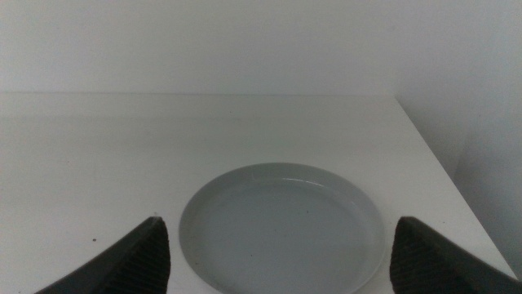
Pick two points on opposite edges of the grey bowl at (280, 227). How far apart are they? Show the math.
True span: about 18.7 cm
Edge pixels: (179, 228), (385, 228)
Apparent span = 385 - 179 = 206 px
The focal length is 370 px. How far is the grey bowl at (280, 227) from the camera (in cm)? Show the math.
Depth = focal length * true span / apparent span = 370 * 18.7 / 206 = 33.6 cm
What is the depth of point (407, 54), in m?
0.591
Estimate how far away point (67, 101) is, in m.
0.578
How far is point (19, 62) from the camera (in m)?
0.618
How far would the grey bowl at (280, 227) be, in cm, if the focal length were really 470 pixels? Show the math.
Depth = focal length * true span / apparent span = 470 * 18.7 / 206 = 42.7 cm
